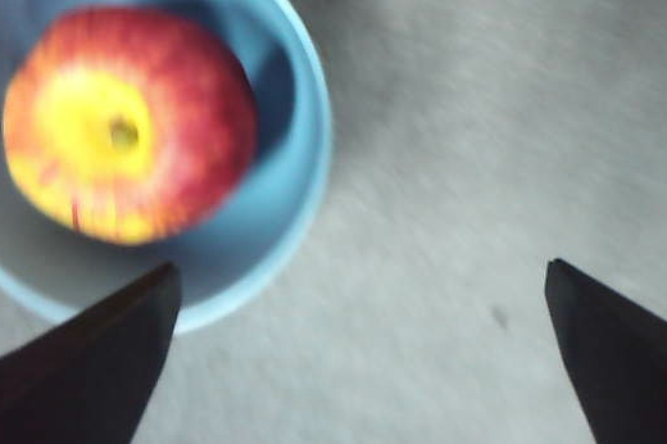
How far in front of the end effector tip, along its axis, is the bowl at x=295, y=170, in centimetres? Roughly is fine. 7 cm
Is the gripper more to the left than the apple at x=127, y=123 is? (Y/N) N
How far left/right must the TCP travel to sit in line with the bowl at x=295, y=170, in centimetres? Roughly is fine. Left: 2 cm
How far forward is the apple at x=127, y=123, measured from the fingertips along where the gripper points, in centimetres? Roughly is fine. 5 cm
